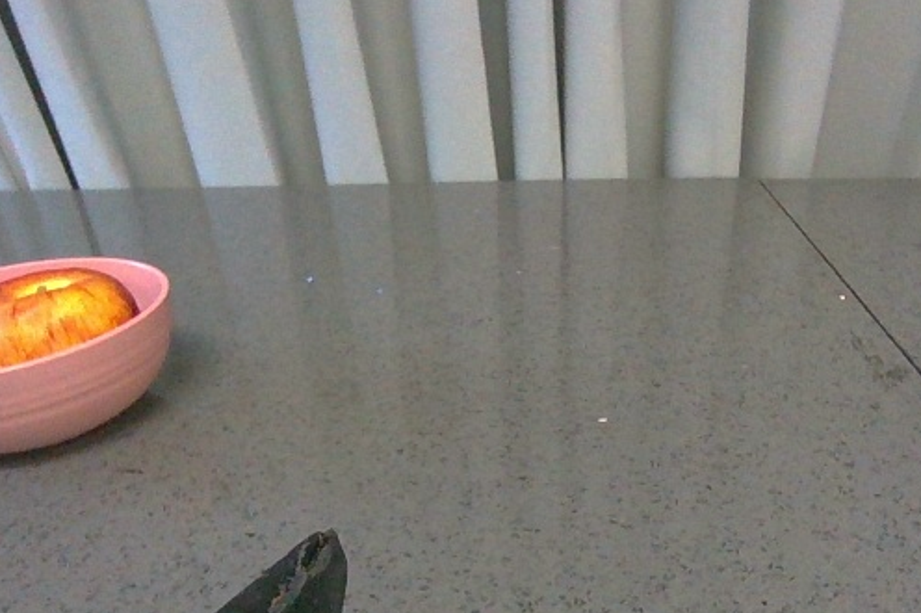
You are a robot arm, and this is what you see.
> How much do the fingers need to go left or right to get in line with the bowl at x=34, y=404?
Left: 0.227 metres
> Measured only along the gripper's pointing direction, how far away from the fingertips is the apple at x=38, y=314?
0.225 metres
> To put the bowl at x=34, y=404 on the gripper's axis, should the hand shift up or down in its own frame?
Down
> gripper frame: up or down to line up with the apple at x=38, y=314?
Down
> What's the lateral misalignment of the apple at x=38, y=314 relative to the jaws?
Left: 0.245 metres
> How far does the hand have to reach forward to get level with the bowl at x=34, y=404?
0.182 metres
